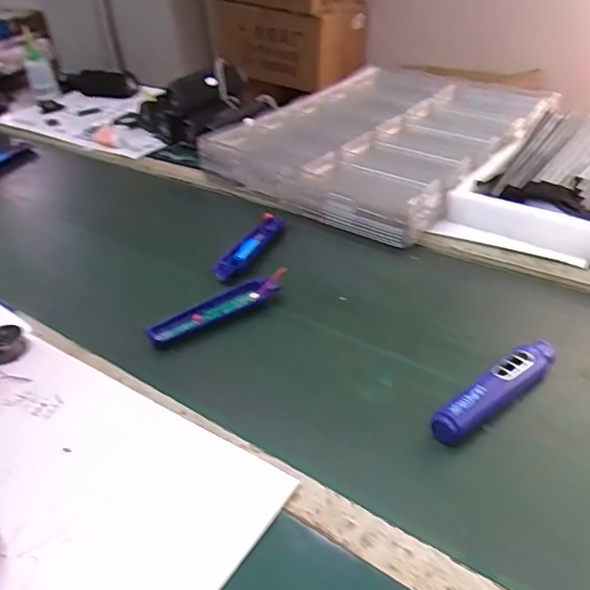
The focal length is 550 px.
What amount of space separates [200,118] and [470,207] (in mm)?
610

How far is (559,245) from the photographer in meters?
0.727

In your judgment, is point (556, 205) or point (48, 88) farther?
point (48, 88)

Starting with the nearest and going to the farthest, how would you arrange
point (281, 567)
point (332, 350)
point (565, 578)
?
point (281, 567)
point (565, 578)
point (332, 350)

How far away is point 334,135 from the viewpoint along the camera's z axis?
1.188 metres

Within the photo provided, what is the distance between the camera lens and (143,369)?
0.670 metres

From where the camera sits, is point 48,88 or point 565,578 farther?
point 48,88

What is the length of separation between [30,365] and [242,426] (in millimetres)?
254

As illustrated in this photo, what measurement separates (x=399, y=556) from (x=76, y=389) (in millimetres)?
372

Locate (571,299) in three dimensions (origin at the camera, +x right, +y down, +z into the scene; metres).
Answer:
(0.330, 0.005, 0.661)

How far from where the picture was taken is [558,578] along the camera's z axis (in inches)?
18.15

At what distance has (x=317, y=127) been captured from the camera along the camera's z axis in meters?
1.154

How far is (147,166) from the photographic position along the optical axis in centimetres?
110.6

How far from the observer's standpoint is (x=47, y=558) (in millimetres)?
443

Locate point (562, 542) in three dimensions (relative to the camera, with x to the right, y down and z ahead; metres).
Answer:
(0.228, 0.211, 0.472)

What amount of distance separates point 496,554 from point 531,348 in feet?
0.670

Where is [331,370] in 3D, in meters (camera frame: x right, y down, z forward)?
(0.042, 0.086, 0.634)

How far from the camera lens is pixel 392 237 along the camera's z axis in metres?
0.778

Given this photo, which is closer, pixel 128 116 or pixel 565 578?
pixel 565 578

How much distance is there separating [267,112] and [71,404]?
27.94 inches

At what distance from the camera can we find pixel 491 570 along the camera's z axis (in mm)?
470

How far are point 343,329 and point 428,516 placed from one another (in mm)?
238

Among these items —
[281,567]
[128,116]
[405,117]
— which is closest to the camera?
[281,567]
